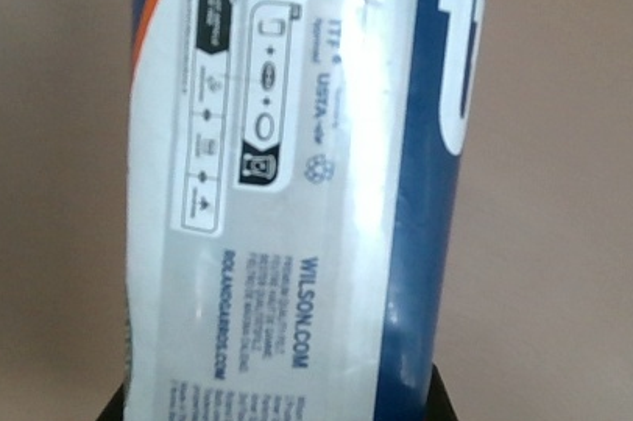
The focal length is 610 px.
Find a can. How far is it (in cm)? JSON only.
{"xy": [304, 197], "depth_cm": 10.7}
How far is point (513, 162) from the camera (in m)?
0.355
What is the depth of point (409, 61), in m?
0.108
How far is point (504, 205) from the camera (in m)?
0.355
